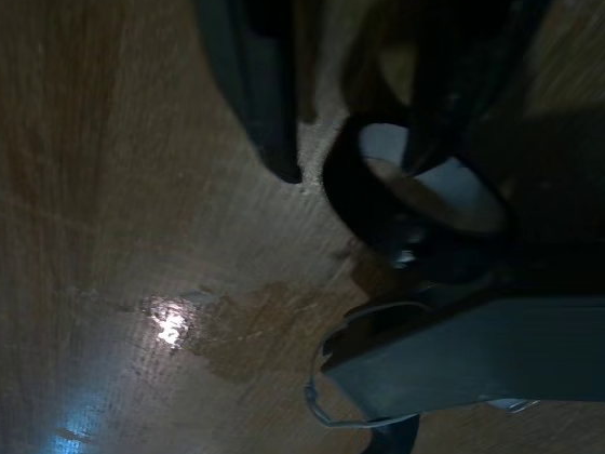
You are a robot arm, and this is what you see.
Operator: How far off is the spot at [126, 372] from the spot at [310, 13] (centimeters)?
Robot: Looks like 20.6 centimeters.
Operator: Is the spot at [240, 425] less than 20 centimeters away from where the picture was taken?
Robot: no
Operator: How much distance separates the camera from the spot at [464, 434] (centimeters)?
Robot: I'd estimate 23.1 centimeters.
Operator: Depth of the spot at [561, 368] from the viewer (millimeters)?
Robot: The depth is 99 millimeters.
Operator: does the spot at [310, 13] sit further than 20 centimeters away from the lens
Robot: no
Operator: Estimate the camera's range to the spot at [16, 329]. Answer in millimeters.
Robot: Roughly 219 millimeters.
